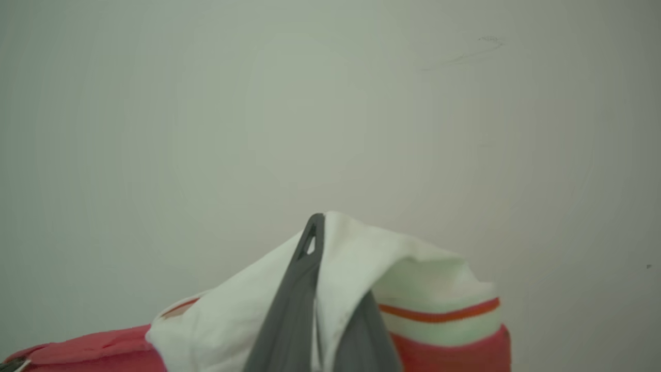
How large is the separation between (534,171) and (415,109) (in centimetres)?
16.9

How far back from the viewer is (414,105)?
0.325 m

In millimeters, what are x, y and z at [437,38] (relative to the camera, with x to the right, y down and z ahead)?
(133, -207, 311)

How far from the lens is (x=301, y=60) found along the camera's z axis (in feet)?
1.112

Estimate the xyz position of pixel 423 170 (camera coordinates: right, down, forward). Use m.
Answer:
(0.123, -0.046, 0.337)

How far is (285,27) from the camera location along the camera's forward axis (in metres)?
0.339

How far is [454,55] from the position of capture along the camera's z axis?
30.8 cm

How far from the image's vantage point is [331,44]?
0.331 meters

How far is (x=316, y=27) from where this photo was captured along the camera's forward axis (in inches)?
13.10

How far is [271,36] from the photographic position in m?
0.342

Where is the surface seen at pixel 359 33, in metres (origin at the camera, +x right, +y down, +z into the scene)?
(0.037, -0.222, 0.326)

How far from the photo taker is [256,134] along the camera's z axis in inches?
14.27

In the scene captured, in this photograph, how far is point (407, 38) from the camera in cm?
31.7
